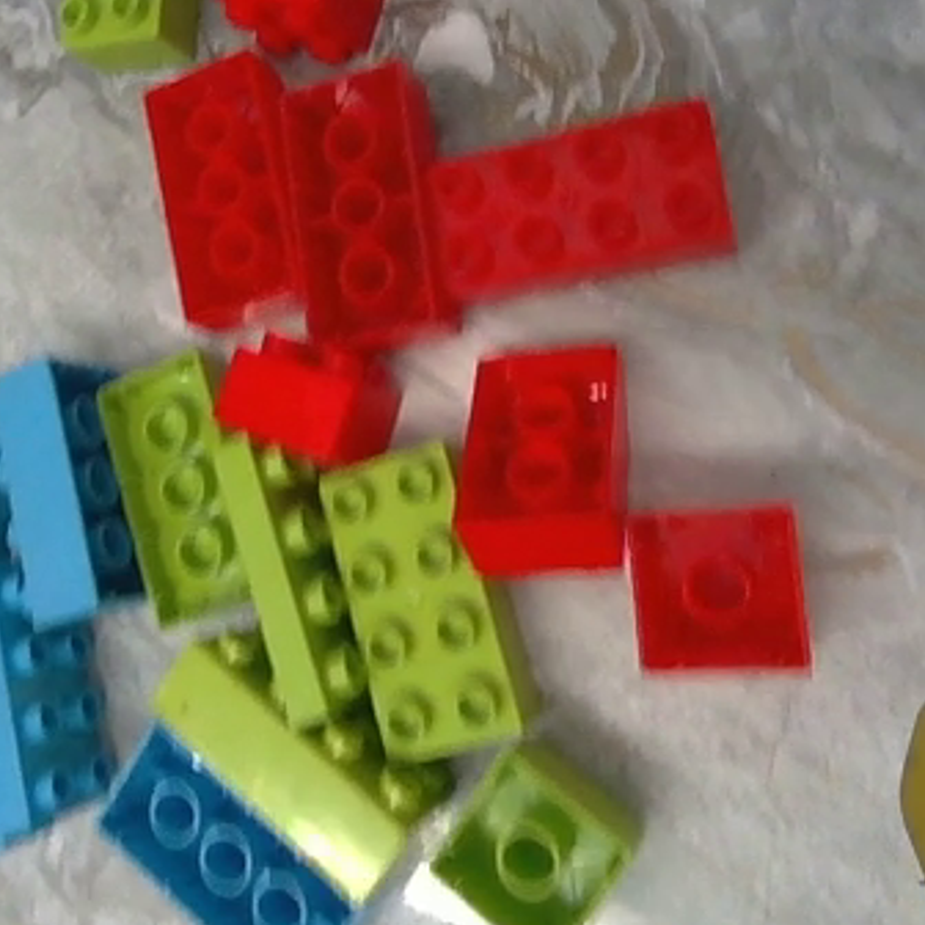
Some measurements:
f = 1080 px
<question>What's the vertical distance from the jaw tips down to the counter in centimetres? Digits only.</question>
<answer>15.5</answer>
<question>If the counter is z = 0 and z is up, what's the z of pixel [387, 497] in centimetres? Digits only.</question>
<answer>1.9</answer>
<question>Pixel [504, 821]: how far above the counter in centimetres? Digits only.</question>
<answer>1.8</answer>
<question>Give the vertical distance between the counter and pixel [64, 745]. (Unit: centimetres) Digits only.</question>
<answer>1.7</answer>
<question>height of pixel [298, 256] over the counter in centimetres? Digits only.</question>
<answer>2.4</answer>
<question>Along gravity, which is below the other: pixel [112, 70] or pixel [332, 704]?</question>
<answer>pixel [112, 70]</answer>
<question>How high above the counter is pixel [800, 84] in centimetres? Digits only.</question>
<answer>0.0</answer>
